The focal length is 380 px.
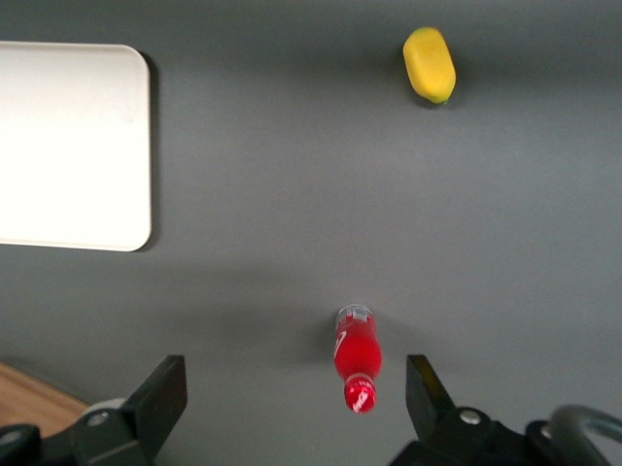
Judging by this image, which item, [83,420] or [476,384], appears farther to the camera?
[476,384]

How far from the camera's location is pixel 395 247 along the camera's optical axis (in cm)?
49.7

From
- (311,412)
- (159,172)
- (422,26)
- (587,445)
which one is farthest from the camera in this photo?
(311,412)

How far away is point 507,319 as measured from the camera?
0.501 meters

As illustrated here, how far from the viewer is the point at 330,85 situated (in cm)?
47.6

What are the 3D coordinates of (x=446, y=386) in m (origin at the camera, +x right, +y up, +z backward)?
(0.182, -0.214, -0.518)

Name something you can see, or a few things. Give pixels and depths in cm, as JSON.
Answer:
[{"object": "coke bottle", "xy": [357, 356], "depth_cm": 37.6}]

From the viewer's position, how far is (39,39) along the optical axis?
0.489 m

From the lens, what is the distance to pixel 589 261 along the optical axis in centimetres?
48.5

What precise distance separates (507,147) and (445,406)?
17.74 inches

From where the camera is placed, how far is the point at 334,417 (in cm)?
53.3

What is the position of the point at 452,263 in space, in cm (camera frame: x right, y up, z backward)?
(18.1, -4.0, -49.5)

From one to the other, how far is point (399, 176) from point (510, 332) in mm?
260

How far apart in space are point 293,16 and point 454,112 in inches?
9.27

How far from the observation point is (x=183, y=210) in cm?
50.7

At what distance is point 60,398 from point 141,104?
17.35 inches

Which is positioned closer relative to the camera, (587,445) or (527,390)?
(587,445)

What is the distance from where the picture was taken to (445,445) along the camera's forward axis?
8.3 cm
